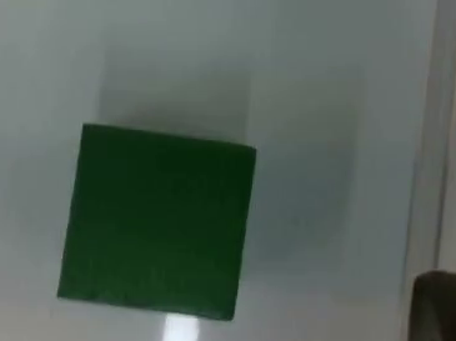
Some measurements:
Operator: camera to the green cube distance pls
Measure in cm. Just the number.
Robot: 20.7
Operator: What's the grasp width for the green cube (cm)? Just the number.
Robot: 4.8
